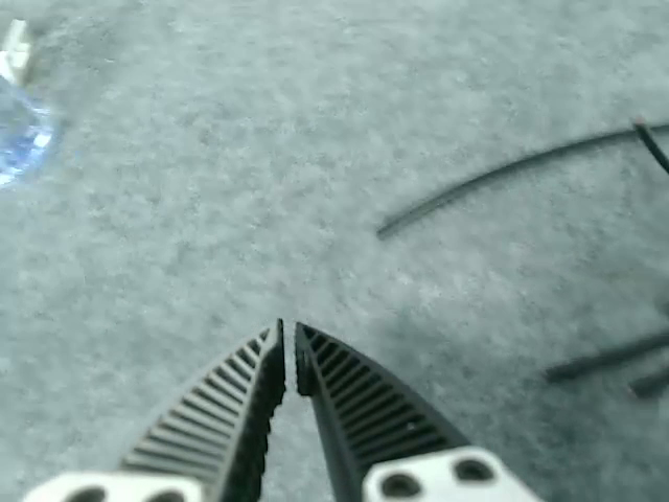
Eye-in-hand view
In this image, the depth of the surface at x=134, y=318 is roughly 199 millimetres.
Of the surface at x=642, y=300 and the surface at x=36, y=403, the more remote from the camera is the surface at x=36, y=403.
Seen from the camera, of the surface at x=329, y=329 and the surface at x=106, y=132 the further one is the surface at x=106, y=132.
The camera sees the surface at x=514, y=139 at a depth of 191 millimetres.
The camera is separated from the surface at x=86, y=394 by 190 millimetres.
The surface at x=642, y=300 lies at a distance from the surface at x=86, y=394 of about 207 millimetres.
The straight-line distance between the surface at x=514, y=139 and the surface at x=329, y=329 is 107 millimetres.
